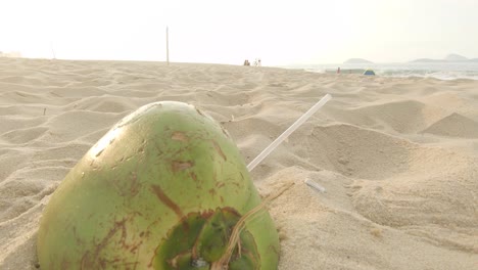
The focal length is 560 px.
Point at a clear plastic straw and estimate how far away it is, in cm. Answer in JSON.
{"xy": [288, 132], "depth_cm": 43.9}
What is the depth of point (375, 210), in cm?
47.2
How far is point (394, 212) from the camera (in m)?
0.47
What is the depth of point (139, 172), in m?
0.29
